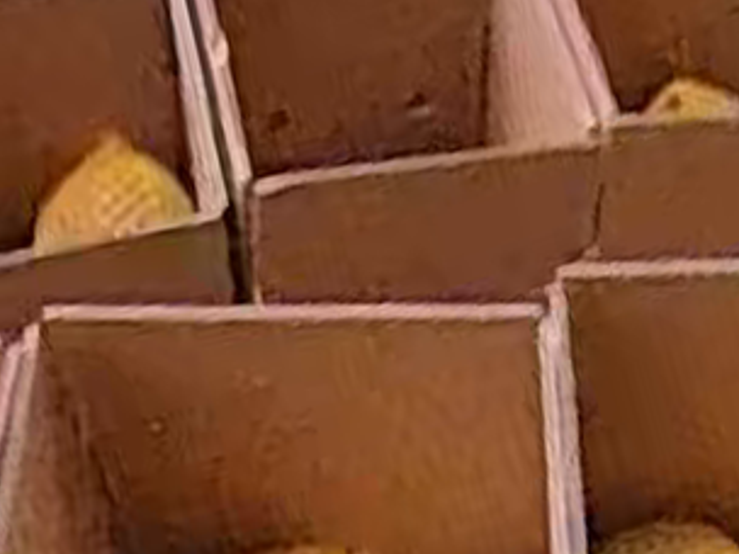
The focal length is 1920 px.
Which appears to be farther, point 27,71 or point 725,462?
point 27,71

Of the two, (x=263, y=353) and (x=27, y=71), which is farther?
(x=27, y=71)

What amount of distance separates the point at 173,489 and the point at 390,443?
0.096 m

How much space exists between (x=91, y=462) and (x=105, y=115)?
0.297 m

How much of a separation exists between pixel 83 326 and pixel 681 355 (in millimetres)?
241

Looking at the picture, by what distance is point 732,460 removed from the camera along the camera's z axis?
0.838 metres

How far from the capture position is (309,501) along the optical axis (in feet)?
2.772

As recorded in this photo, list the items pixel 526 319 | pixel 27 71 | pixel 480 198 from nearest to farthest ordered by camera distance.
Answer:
pixel 526 319 < pixel 480 198 < pixel 27 71

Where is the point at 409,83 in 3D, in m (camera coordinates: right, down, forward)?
(0.023, -0.106, 1.075)

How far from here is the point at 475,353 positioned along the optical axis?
0.780 meters

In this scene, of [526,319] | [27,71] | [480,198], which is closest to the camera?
[526,319]

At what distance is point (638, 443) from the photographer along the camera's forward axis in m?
0.831

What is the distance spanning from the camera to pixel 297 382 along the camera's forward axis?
79.4cm

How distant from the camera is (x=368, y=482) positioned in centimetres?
83.8

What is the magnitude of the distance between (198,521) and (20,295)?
139 millimetres

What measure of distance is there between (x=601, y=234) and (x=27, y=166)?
1.206 feet

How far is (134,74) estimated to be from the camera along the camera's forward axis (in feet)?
3.431

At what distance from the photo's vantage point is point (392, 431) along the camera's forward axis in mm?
815

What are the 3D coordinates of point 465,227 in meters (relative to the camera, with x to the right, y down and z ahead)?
(0.043, -0.022, 0.863)

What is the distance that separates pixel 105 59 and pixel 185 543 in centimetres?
29.2

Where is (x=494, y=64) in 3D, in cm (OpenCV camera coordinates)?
(6.9, -11.7, 106.2)

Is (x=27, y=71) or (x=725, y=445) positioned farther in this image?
(x=27, y=71)

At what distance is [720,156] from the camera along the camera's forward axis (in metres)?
0.858
